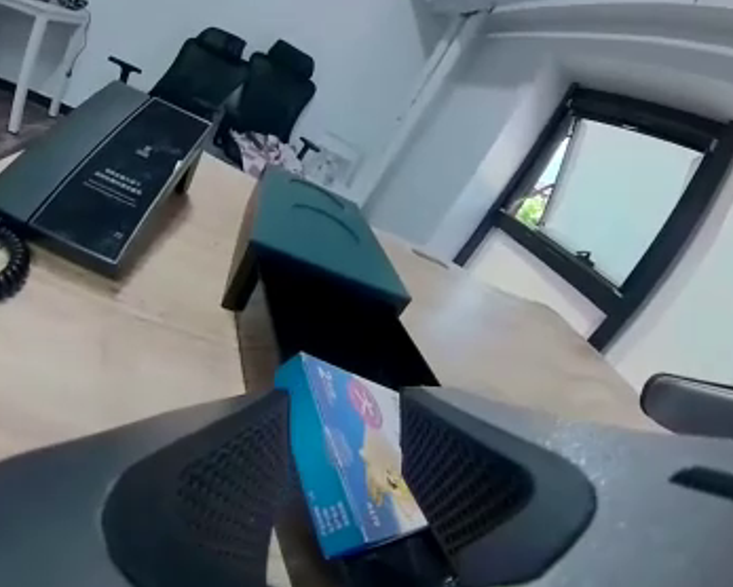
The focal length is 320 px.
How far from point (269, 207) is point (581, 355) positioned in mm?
884

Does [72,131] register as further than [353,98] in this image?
No

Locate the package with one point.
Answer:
(343, 452)

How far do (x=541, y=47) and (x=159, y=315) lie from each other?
2.107 meters

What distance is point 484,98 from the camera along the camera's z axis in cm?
166.3

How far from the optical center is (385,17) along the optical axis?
1817mm

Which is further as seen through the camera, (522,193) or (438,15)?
(438,15)

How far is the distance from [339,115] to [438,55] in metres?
0.863

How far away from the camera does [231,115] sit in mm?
1762

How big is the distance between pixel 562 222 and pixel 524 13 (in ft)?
4.234

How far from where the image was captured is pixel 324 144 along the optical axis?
7.496ft

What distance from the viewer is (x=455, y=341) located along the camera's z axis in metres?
0.445

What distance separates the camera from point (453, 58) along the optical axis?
5.615 ft

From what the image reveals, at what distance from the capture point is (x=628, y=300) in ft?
3.556

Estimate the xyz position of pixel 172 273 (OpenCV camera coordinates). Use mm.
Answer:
(-165, -13, 245)

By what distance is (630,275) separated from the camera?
43.54 inches

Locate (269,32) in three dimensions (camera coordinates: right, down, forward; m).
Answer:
(-0.669, -1.761, 1.673)

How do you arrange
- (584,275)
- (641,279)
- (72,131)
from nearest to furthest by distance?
(72,131) → (641,279) → (584,275)
